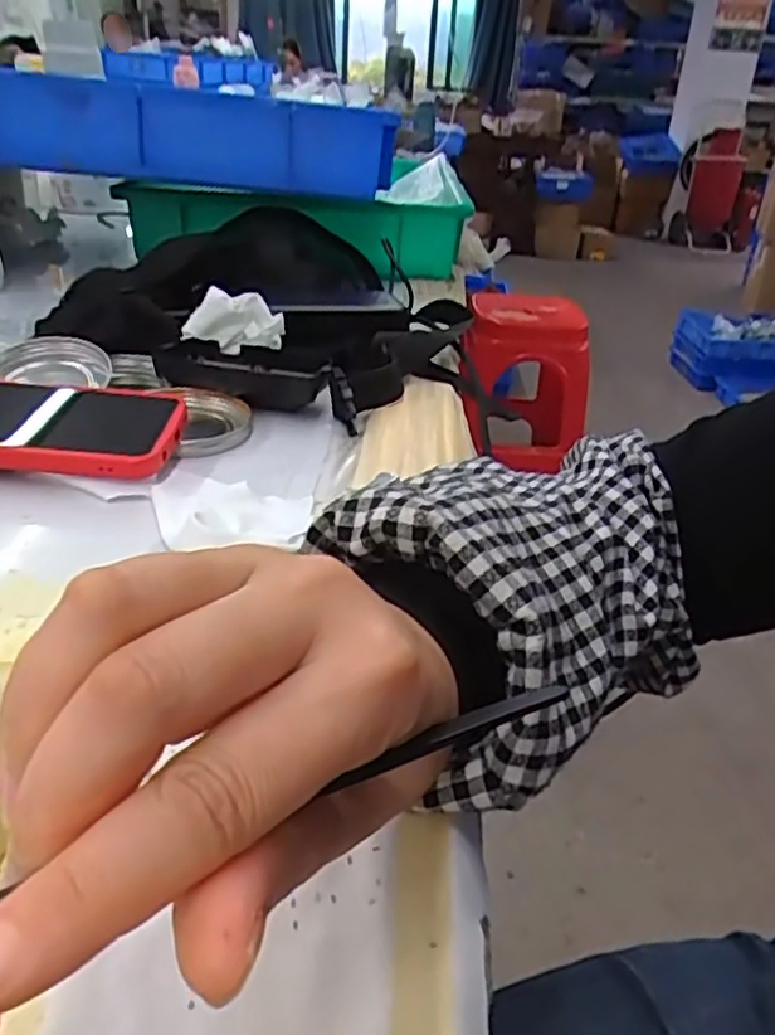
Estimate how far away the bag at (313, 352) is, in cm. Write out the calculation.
Endpoints: (61, 299), (513, 417)
True span ≈ 34.5 cm
Span in the image = sqrt((513 - 61)^2 + (417 - 299)^2) = 467 px
Focal length ≈ 780 px
Distance from the camera = focal length * true span / span in the image = 780 * 34.5 / 467 = 57.6 cm
